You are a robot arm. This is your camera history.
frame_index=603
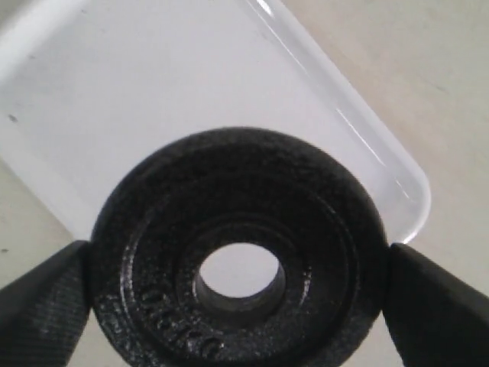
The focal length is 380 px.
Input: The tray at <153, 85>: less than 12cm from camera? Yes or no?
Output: no
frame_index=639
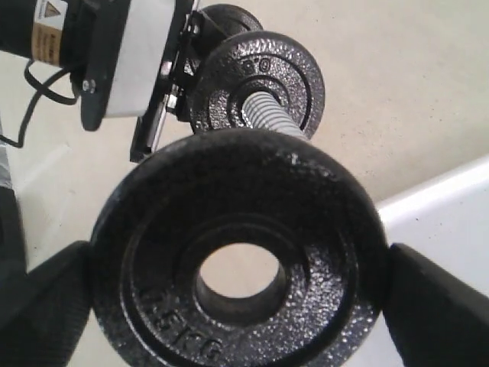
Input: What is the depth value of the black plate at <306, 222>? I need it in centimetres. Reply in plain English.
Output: Around 9.7cm.
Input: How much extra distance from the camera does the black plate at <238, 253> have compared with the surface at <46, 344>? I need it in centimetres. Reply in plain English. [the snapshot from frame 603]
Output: My estimate is 2.6cm.
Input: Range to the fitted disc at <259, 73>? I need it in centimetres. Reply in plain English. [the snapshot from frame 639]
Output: The fitted disc at <259, 73> sits about 22.4cm away.
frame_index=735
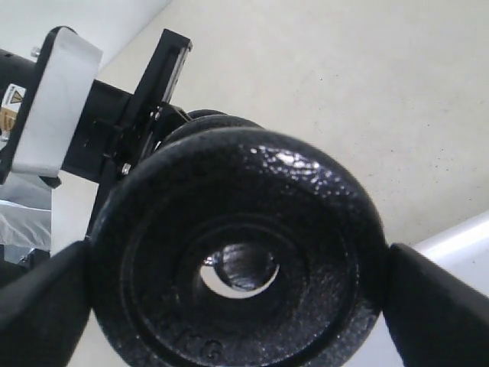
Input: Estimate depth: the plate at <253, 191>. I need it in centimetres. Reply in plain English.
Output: It's roughly 9.3cm from the lens.
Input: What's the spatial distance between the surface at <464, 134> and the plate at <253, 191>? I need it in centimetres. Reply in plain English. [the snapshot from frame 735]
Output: Roughly 28.7cm.
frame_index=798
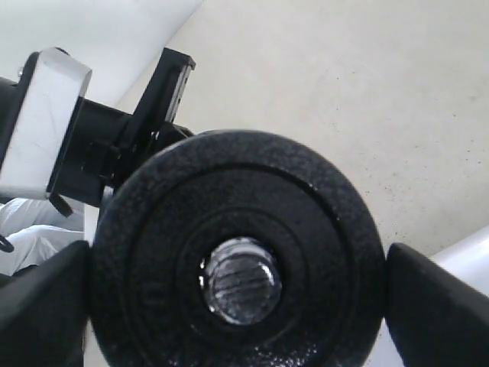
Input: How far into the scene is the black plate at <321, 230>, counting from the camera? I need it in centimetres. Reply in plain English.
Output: It's about 9.9cm away.
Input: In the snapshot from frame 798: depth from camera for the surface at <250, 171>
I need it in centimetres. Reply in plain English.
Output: Depth: 9.8cm.
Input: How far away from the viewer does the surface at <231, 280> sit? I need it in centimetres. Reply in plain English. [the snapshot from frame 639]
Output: Estimated at 9.0cm.
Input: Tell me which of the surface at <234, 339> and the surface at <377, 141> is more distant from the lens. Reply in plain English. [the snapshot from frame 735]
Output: The surface at <377, 141> is more distant.
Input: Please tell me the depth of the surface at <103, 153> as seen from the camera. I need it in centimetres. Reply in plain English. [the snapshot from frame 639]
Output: I'd say 49.2cm.
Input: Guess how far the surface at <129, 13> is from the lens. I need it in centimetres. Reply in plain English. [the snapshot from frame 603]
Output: It's about 24.3cm away.
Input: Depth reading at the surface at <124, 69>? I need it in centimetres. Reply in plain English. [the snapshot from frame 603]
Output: Close to 24.4cm.
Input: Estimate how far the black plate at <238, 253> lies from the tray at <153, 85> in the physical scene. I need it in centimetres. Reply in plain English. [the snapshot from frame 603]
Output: They're about 16.9cm apart.
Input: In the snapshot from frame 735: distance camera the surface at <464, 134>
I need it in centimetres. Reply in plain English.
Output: Maybe 31.4cm.
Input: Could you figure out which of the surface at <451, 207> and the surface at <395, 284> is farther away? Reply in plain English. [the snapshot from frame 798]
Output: The surface at <451, 207>.
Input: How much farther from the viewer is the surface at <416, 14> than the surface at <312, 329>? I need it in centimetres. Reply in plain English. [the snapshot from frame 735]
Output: The surface at <416, 14> is farther by 34.8cm.
